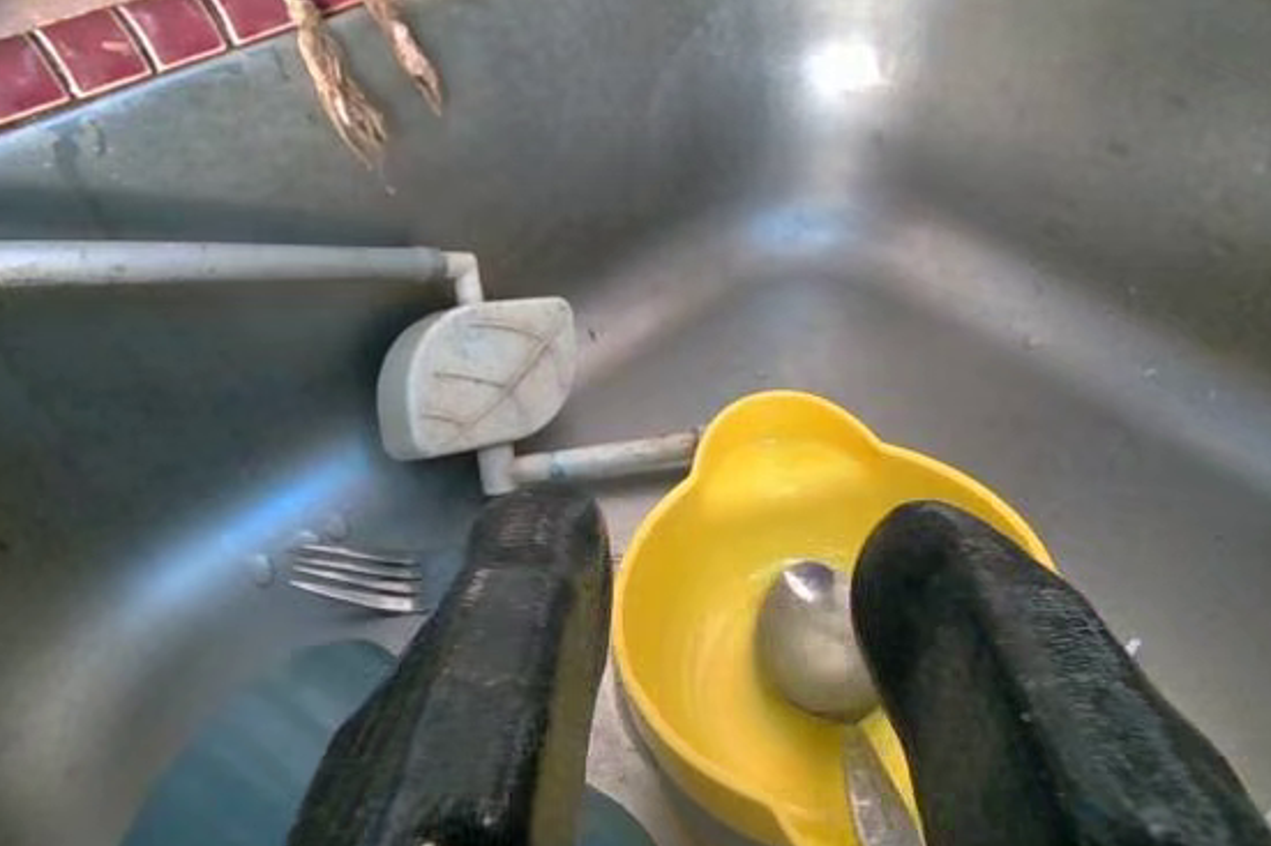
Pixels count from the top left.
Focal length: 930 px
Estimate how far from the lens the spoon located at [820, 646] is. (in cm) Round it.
It's about 24 cm away.

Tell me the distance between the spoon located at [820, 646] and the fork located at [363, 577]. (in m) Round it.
0.15 m or so.

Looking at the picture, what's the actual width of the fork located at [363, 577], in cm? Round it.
Just about 2 cm.

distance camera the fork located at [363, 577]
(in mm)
I'd say 295 mm.

